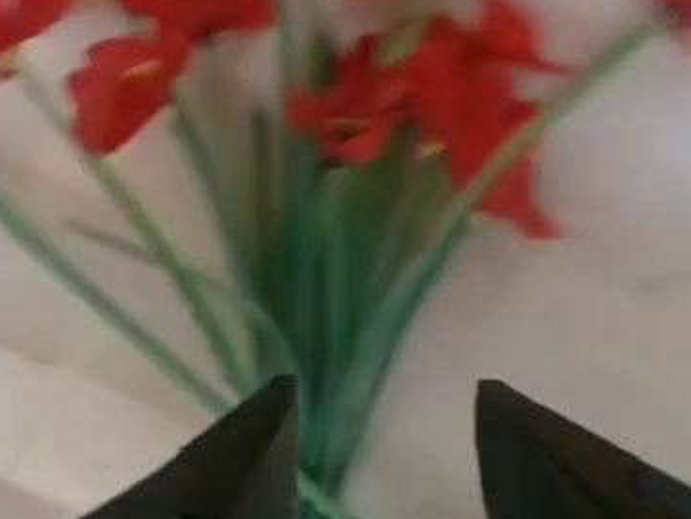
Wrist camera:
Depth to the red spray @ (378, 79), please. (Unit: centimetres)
14.0 centimetres
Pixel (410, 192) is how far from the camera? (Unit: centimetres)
15.7 centimetres
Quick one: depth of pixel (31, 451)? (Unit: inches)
7.3 inches
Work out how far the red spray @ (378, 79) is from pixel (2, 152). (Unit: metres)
0.101 metres
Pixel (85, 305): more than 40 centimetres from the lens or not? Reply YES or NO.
NO
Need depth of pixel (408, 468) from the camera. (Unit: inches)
7.1 inches
